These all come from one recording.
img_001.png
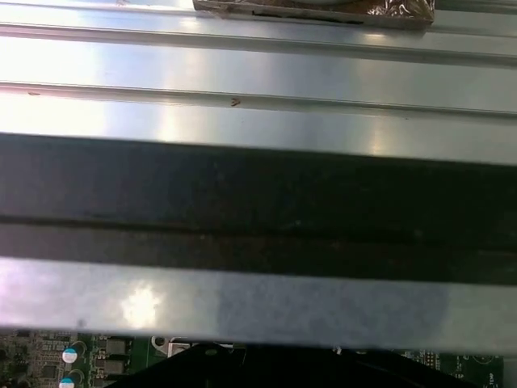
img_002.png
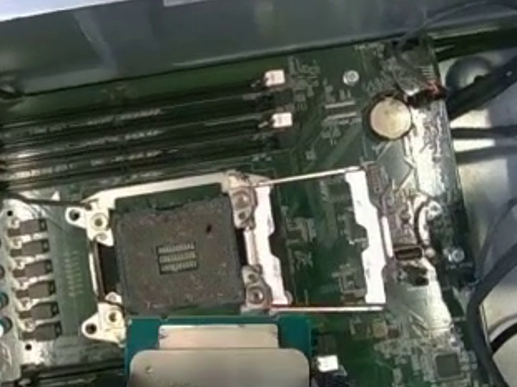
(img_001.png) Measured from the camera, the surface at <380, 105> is 21.2 centimeters away.
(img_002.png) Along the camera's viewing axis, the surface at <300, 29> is 29.4 centimeters out.
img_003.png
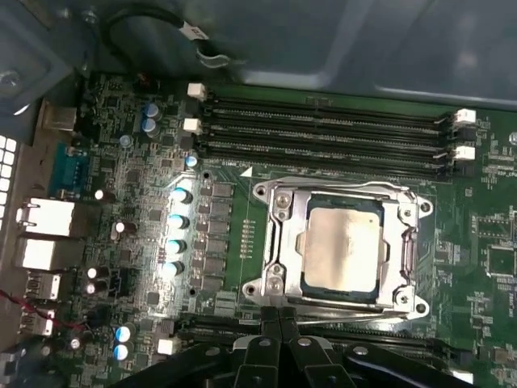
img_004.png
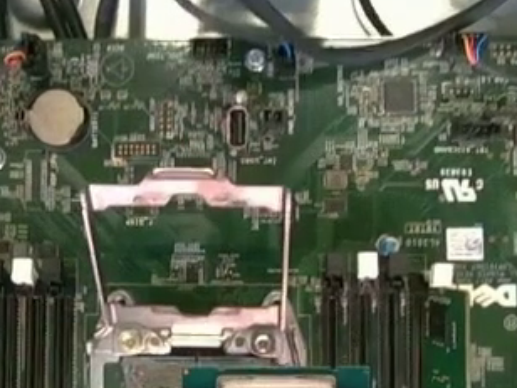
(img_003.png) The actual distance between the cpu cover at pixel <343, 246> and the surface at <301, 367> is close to 8.9 centimeters.
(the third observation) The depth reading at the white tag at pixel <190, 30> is 14.9 centimeters.
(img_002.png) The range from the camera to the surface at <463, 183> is 35.3 centimeters.
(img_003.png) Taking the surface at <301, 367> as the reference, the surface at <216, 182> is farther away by 8.9 centimeters.
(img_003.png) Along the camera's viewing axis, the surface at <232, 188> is 18.4 centimeters out.
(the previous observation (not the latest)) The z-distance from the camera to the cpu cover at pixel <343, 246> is 17.3 centimeters.
